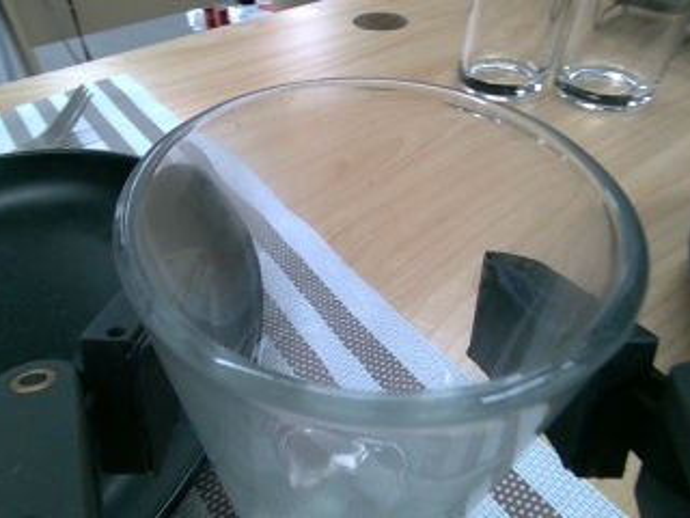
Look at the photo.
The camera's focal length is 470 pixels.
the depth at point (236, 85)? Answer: roughly 12.9 in
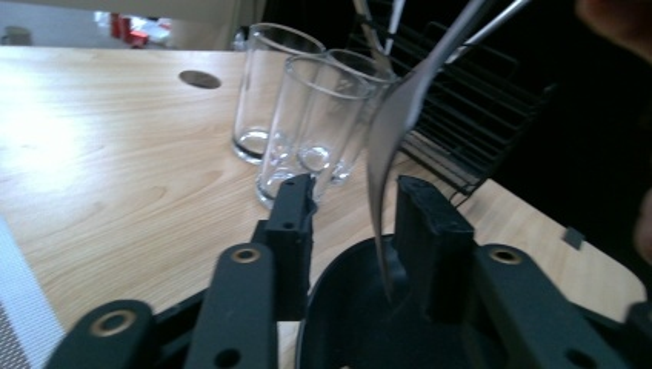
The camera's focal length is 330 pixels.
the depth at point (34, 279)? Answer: roughly 6.7 in
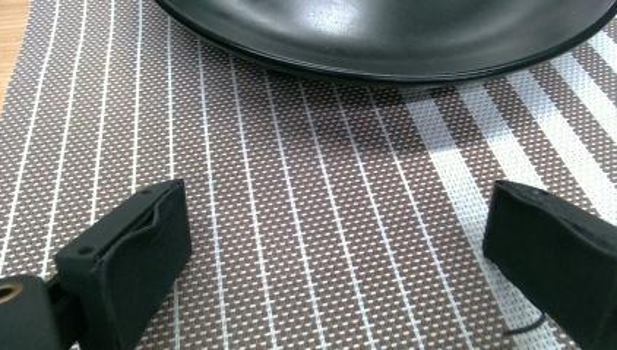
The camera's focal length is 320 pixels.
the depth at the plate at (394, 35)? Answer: roughly 5.3 in
